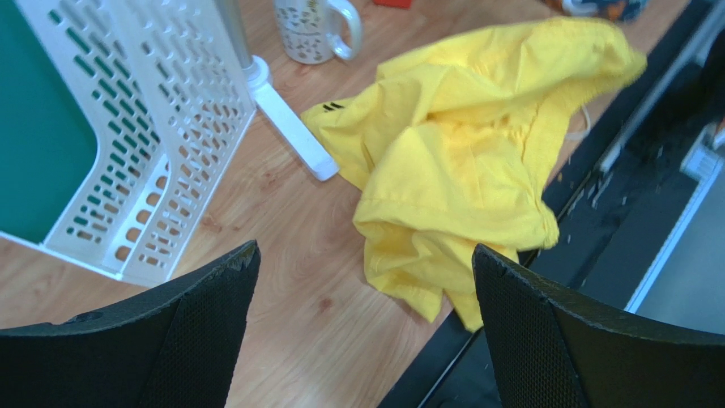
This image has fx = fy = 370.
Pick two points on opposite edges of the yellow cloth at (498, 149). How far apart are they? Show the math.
Real size ≈ 25.0 cm
Endpoints: (452, 36), (538, 247)
Size in pixels = √((538 - 452)² + (247 - 36)²) = 228 px
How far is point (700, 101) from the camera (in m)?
0.484
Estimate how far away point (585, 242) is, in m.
0.458
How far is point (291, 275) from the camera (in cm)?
43.3
